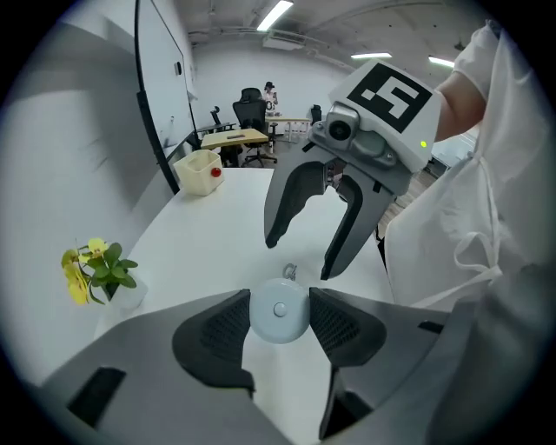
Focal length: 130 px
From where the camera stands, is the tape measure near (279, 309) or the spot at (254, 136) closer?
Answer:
The nearer one is the tape measure near (279, 309).
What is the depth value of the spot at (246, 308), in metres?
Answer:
Approximately 0.085 m.
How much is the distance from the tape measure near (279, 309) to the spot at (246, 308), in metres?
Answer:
roughly 0.024 m
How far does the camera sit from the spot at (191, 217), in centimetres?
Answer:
It's about 31.4 cm away.
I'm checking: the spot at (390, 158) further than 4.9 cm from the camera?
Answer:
Yes.
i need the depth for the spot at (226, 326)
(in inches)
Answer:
Estimated at 2.2 in.
